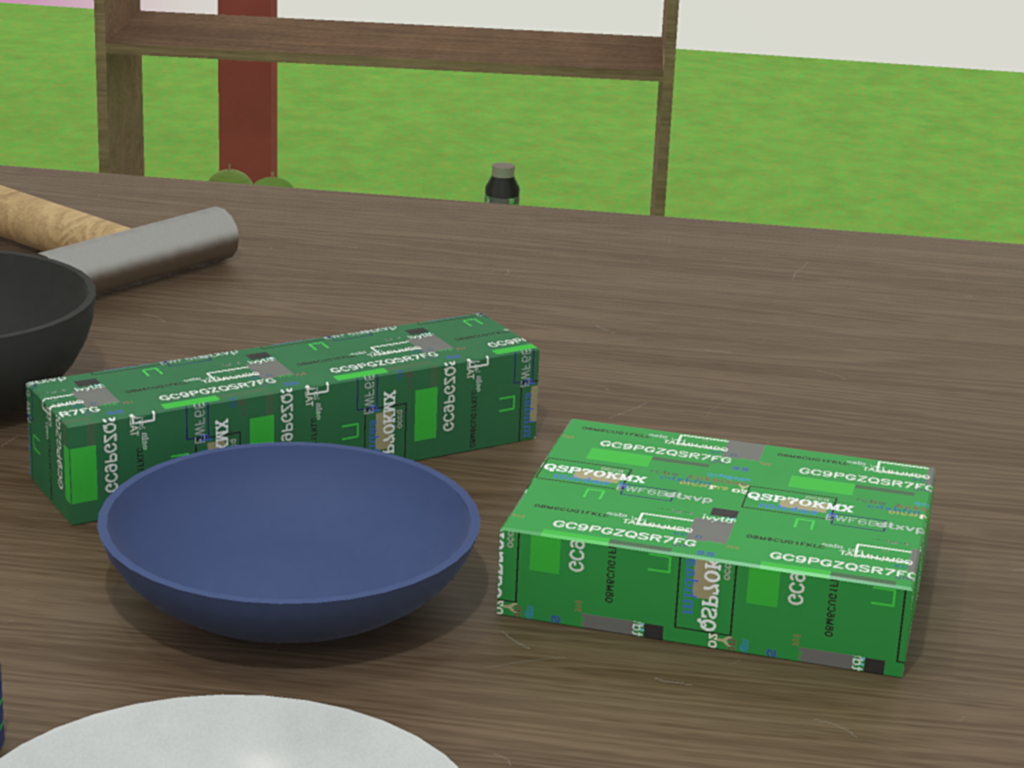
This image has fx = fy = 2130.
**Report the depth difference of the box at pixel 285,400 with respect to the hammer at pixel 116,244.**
-20.2 cm

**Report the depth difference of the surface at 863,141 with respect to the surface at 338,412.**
359.4 cm

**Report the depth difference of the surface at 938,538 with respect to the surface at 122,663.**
11.2 cm

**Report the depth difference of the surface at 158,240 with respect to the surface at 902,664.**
32.9 cm

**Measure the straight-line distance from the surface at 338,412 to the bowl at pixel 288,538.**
7.2 cm

